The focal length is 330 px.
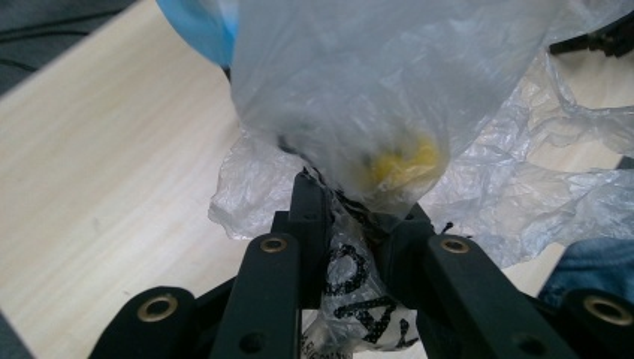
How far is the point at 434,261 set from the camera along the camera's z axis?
0.07m

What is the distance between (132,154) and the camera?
1.214 feet

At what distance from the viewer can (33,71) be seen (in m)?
1.17

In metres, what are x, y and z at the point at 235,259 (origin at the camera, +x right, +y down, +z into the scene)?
(-0.083, 0.081, 0.331)

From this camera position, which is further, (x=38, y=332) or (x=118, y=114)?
(x=118, y=114)

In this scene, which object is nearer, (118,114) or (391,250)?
(391,250)

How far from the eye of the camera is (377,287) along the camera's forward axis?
85 mm

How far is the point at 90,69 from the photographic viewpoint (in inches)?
16.11

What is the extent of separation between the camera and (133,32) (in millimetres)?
430

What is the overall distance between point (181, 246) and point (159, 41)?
0.28 metres

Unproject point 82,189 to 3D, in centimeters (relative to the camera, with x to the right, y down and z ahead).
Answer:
(-25.9, 1.0, 35.5)

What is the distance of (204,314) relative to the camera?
65 mm

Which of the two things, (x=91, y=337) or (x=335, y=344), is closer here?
(x=335, y=344)

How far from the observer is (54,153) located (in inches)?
14.56

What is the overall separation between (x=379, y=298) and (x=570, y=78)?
467 mm

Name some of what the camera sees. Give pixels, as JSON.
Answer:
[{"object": "bag", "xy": [374, 112]}]

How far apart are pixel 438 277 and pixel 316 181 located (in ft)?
0.18

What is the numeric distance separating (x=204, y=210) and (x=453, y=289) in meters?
0.32
